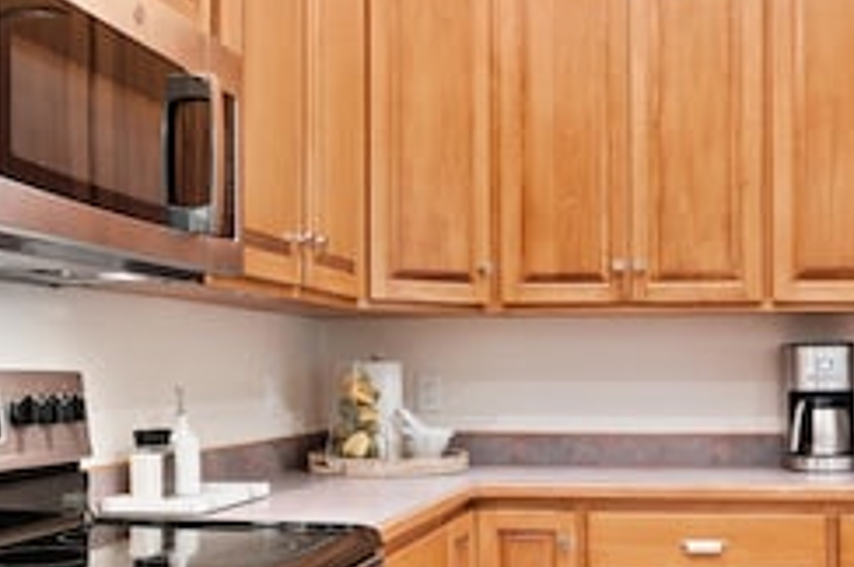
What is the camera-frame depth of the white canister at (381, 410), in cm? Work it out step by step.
Edges: (378, 359), (386, 460)
Real size across the line of sight ≈ 28.2 cm
Apparent size = √((386 - 378)² + (460 - 359)²) = 101 px
Focal length ≈ 1150 px
Depth = focal length · real size / apparent size = 1150 · 28.2 / 101 = 321.1 cm
